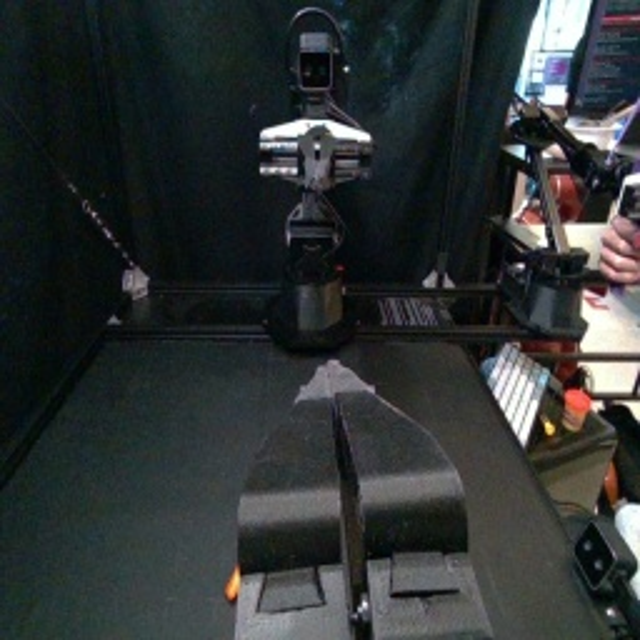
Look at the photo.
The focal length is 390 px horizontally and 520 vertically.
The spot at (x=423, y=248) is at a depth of 97 cm.
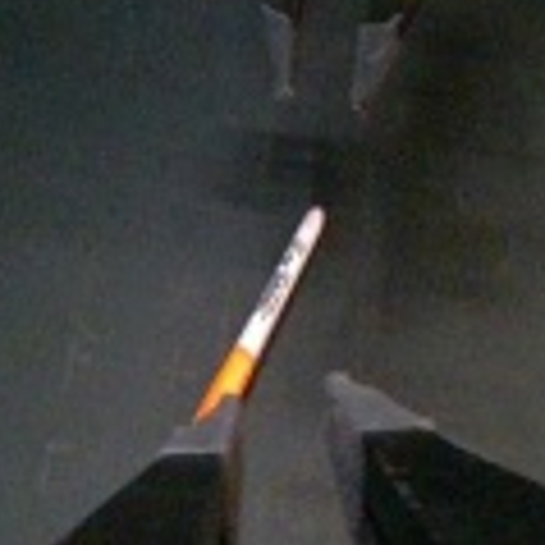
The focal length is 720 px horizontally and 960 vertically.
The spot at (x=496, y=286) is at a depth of 38 cm.
